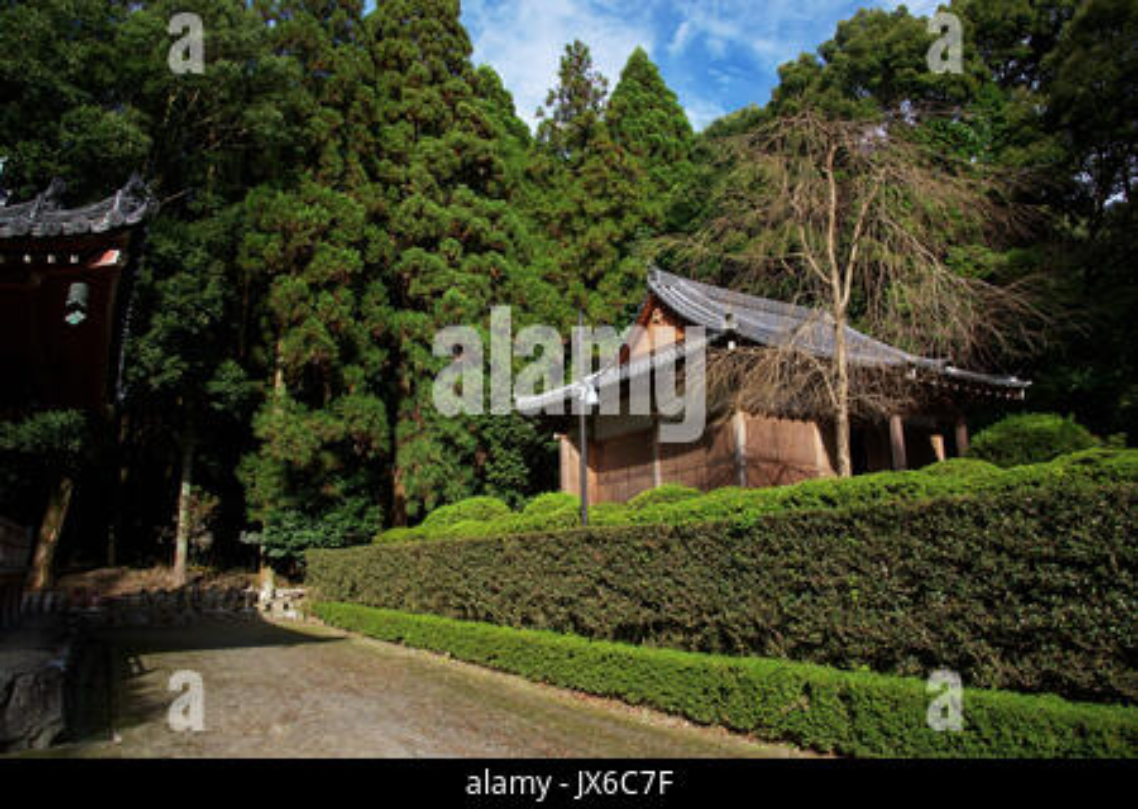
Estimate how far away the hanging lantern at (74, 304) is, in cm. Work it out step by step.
Edges: (78, 281), (74, 326)
Real span ≈ 34.7 cm
Span in pixels = √((78 − 74)² + (326 − 281)²) = 45 px
Focal length ≈ 710 px
Depth = focal length × real span ÷ span in pixels = 710 × 34.7 ÷ 45 = 547.5 cm
